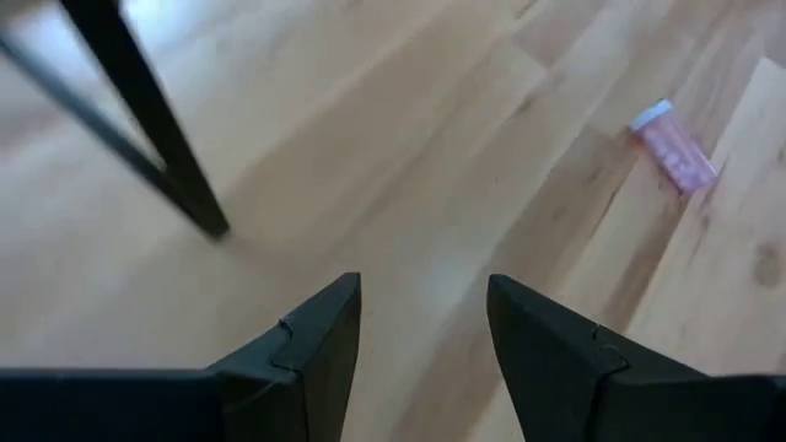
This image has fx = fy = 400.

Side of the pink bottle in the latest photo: right.
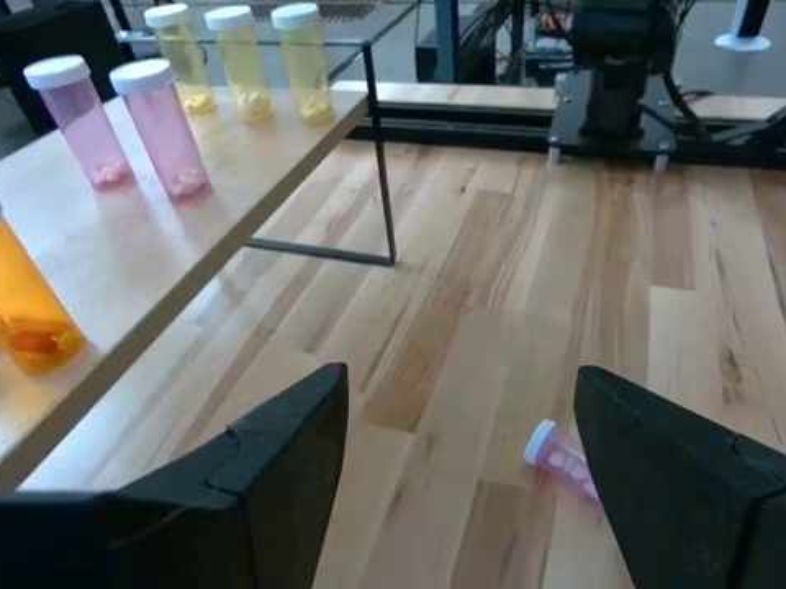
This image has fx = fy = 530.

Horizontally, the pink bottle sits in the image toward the left.
